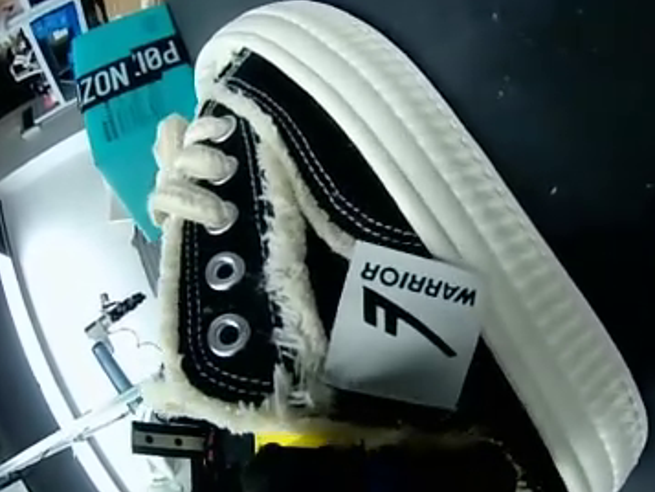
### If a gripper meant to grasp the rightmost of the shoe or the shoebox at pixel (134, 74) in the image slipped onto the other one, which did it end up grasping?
The shoebox

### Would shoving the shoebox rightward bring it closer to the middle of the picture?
Yes

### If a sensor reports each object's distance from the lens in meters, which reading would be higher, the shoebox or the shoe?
The shoebox

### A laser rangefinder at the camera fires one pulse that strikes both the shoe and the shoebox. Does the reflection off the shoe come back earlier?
Yes

